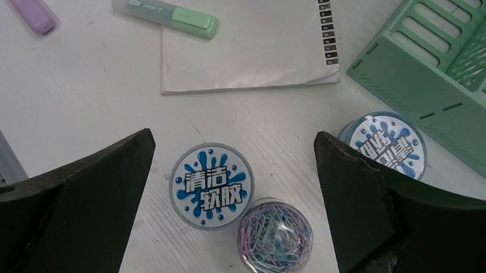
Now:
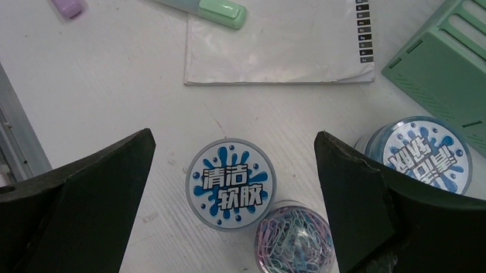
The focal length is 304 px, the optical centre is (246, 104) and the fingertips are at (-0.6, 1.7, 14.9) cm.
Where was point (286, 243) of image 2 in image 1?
[266, 237]
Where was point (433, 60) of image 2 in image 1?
[389, 60]
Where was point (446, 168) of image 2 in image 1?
[405, 157]
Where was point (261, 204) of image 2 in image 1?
[241, 202]
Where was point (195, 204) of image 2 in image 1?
[179, 207]
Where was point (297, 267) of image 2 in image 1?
[278, 259]
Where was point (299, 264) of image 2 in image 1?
[279, 255]
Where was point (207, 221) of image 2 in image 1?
[192, 222]
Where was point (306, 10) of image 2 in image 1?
[274, 18]
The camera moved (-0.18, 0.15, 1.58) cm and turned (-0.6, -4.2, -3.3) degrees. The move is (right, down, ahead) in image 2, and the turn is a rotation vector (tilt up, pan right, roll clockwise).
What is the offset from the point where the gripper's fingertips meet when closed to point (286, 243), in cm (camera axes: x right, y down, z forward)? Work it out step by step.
Same point in image 1: (266, 237)
Lens distortion: small
Without the rotation = (266, 237) rotated by (0.6, 4.2, 3.3) degrees = (281, 236)
Disparity in y = 236 - 243 = -7 px, too small to triangulate
Depth: about 21.7 cm
Right of the camera = (x - centre x) * depth / focal length = (286 - 246) * 21.7 / 304 = 2.9 cm
Down from the camera = (y - centre y) * depth / focal length = (243 - 104) * 21.7 / 304 = 9.9 cm
Offset = (right, down, depth) - fingertips = (2.9, 9.9, 21.7) - (-0.6, 1.7, 14.9) = (3.5, 8.2, 6.8) cm
Would the fingertips close on that exact spot? no
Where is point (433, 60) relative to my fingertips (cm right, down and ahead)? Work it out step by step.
Same point in image 1: (389, 60)
Lens distortion: small, but the parallax is too slight for a reliable depth
Depth: about 22.9 cm
Right of the camera: about 14.3 cm
Down from the camera: about -3.4 cm
Offset = (right, down, depth) - fingertips = (14.3, -3.4, 22.9) - (-0.6, 1.7, 14.9) = (14.9, -5.1, 8.0) cm
Would the fingertips close on that exact spot? no
